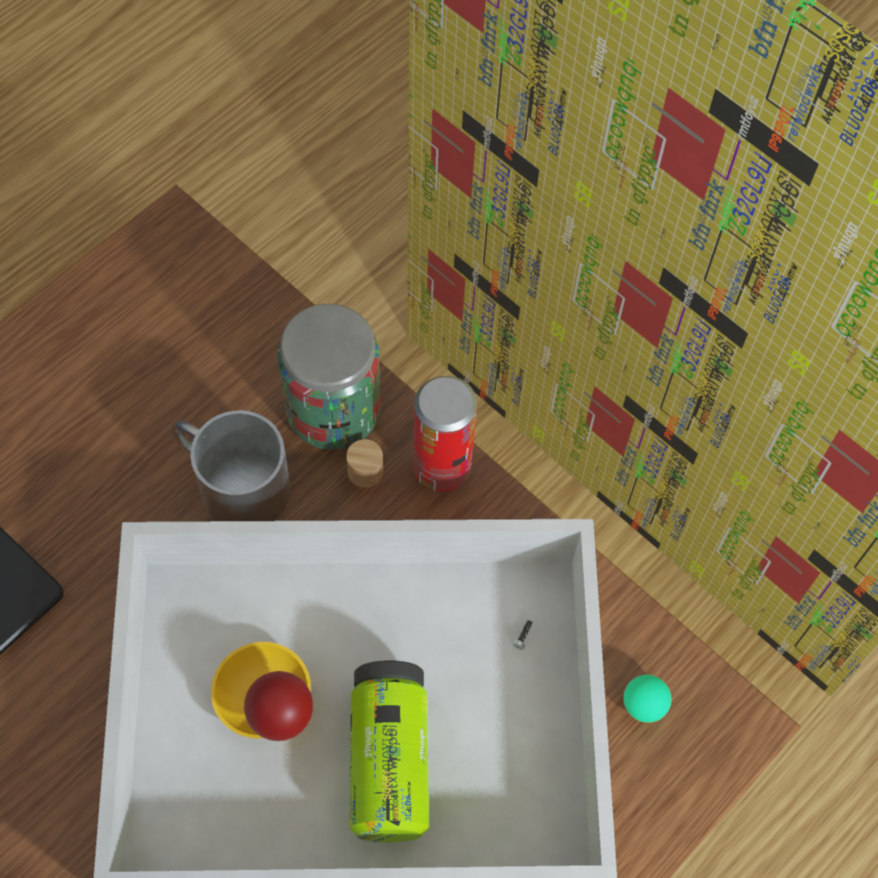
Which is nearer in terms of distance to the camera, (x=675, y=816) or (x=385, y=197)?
(x=675, y=816)

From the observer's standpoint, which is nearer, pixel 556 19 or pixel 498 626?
pixel 498 626

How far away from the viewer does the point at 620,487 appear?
2117 mm

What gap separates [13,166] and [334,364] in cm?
134.7

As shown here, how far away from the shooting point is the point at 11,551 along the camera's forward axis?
132.7cm

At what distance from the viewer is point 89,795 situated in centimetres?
124.7

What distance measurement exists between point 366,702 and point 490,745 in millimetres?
121

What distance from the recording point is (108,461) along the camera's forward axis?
1.380 m

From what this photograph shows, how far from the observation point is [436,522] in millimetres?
1280

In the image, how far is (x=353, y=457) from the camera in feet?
4.427

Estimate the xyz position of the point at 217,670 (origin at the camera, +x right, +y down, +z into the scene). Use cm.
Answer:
(-18.8, 19.6, 127.2)

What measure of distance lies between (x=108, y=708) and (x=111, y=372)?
0.355 metres

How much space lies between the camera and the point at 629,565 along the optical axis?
215.5cm

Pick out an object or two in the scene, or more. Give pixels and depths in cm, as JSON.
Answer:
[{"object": "cylinder", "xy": [364, 463], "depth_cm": 134.7}, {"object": "bolt", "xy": [522, 636], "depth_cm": 130.5}]

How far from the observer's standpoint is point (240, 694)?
4.201 ft

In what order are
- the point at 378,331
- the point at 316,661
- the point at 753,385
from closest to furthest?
the point at 316,661 → the point at 753,385 → the point at 378,331

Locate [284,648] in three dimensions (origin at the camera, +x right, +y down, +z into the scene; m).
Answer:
(-0.132, 0.179, 1.282)

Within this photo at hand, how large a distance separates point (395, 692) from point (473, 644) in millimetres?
111
